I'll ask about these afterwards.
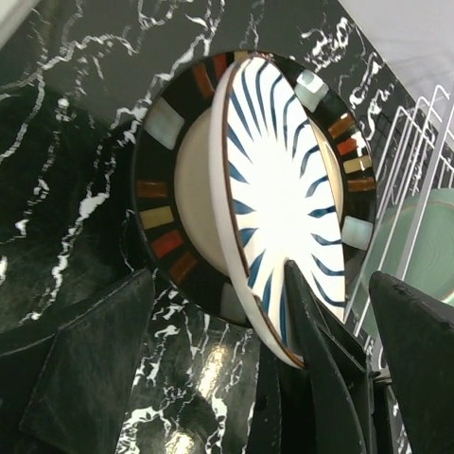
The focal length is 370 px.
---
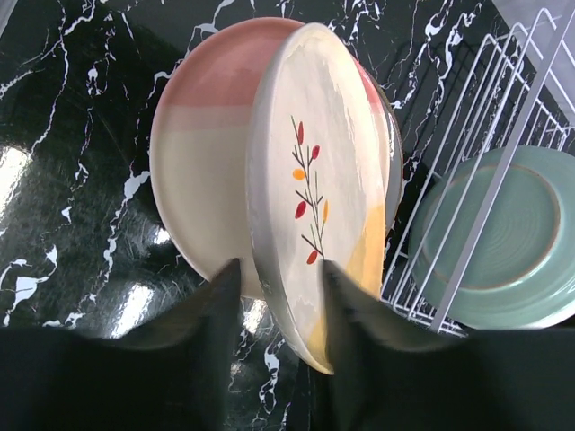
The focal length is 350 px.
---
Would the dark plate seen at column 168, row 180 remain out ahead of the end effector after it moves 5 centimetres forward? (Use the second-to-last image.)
yes

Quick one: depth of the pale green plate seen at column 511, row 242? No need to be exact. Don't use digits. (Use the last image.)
thirty-two centimetres

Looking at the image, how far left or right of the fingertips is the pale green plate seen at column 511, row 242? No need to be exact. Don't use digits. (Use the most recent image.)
twenty-one centimetres right

